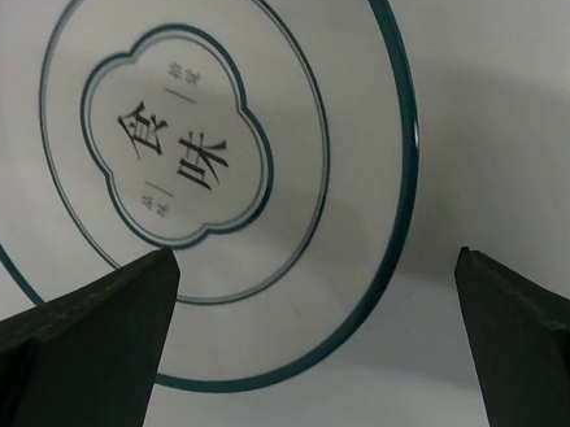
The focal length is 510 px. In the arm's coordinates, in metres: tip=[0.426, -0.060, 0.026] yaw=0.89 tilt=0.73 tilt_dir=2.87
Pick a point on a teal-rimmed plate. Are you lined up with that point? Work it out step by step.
Teal-rimmed plate: at (172, 65)
Going straight down, the gripper lands at: (328, 249)
Error right in the picture ≈ -0.053 m
Error up in the picture ≈ 0.057 m
Picture right, in the arm's axes = (cos(yaw), sin(yaw)) = (cos(0.89), sin(0.89)) = (0.629, 0.777)
Picture up, in the arm's axes = (-sin(yaw), cos(yaw)) = (-0.777, 0.629)
Move = error right * picture right + error up * picture up = -0.053 * (0.629, 0.777) + 0.057 * (-0.777, 0.629) = (-0.078, -0.005) m
Goal = tip + move = (0.426, -0.060) + (-0.078, -0.005) = (0.348, -0.065) m
Distance to move = sqrt((-0.078)^2 + (-0.005)^2) = 0.078 m
Lined up (within 0.02 m)? 0.078 >= 0.02, so no
